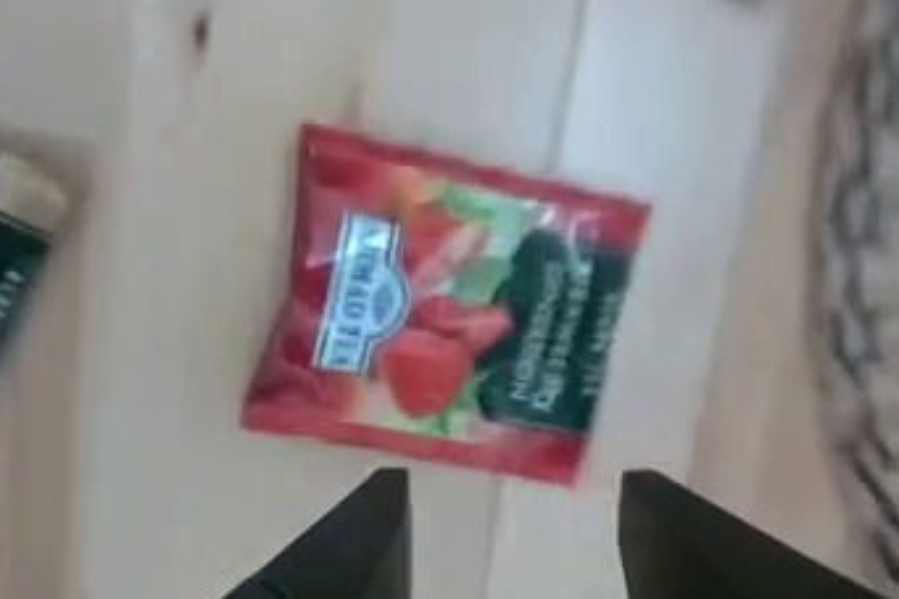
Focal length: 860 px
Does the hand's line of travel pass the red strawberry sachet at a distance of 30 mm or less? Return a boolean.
True
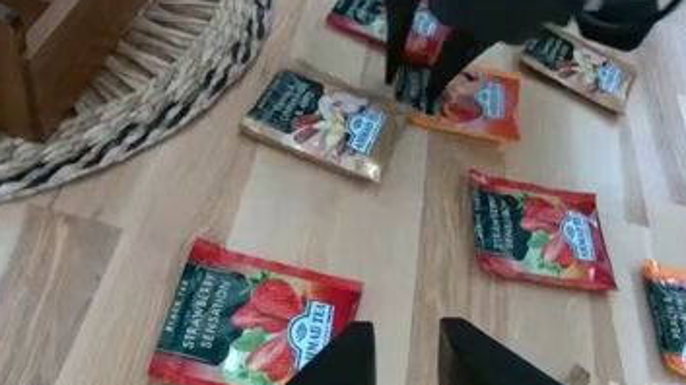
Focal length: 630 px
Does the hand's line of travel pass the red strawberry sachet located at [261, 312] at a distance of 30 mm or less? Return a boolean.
False
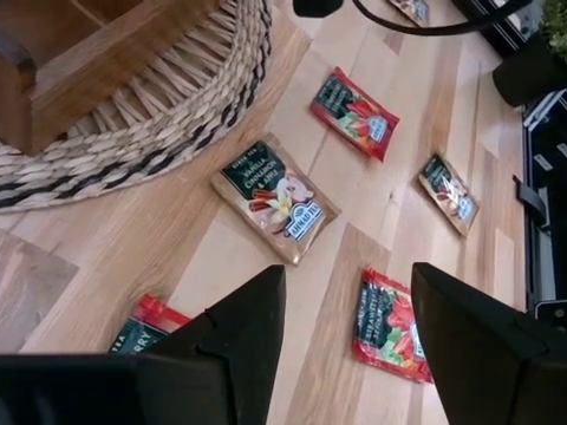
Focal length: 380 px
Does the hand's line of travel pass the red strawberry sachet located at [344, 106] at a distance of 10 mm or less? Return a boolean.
False
